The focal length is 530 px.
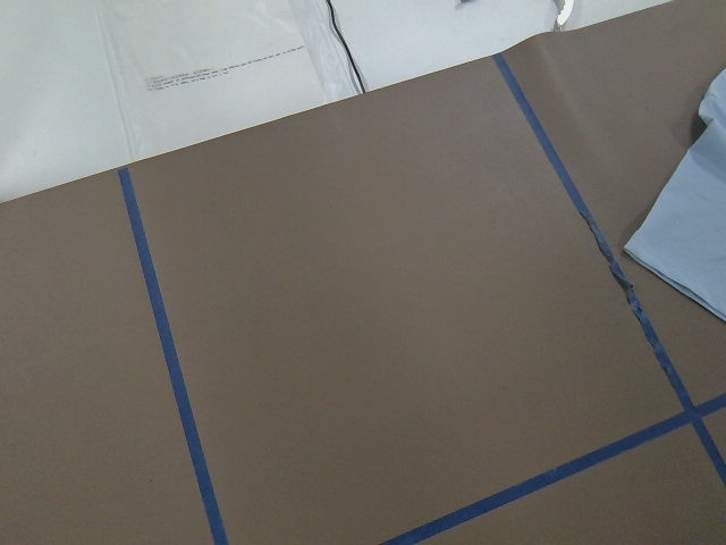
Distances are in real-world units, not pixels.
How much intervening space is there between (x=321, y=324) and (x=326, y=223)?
0.098m

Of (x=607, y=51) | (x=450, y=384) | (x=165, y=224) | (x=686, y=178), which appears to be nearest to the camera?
(x=450, y=384)

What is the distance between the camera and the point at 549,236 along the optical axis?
501mm

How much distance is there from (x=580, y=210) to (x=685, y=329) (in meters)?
0.143

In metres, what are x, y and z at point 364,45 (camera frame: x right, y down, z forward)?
(0.001, -0.302, 0.693)

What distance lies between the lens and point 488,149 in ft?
1.735

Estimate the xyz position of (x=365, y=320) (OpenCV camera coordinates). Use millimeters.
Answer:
(2, 40, 470)

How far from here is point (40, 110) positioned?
647 mm

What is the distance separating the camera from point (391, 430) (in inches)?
17.35

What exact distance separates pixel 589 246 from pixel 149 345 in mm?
411

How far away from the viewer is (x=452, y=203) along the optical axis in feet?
1.670

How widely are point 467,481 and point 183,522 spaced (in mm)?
229

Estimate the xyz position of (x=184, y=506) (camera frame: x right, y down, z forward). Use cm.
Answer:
(-14.2, 18.3, 41.8)

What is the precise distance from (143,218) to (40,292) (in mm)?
110

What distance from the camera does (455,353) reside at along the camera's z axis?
463 mm

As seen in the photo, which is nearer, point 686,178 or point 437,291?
point 437,291

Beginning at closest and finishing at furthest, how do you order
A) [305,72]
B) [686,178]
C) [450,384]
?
1. [450,384]
2. [686,178]
3. [305,72]

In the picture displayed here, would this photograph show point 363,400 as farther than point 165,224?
No

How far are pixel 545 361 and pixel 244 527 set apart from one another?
28.5 centimetres

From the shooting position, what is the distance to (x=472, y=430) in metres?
0.443

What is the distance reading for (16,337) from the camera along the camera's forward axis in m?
0.456

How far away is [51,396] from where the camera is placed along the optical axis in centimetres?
44.1

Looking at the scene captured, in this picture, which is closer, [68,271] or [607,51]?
[68,271]
